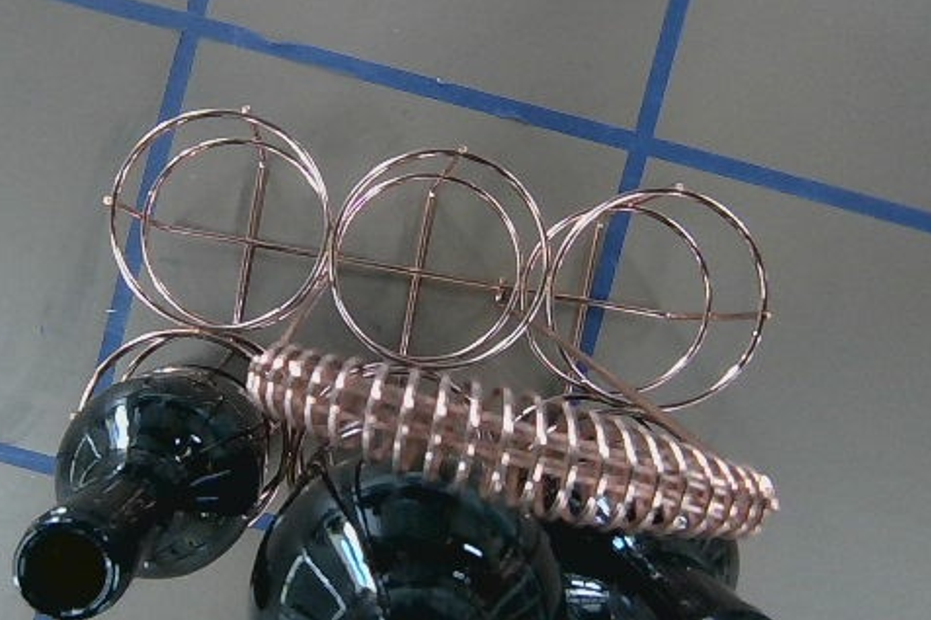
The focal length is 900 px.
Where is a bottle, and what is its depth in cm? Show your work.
Pixel: (162, 455)
Edges: (57, 461), (237, 536)
Size in pixels = √((237 − 57)² + (536 − 461)²) = 195 px
Physical size ≈ 6.7 cm
Depth = focal length × physical size / size in pixels = 900 × 6.7 / 195 = 30.9 cm
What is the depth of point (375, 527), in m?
0.186
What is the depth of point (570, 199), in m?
0.460
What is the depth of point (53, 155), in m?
0.462
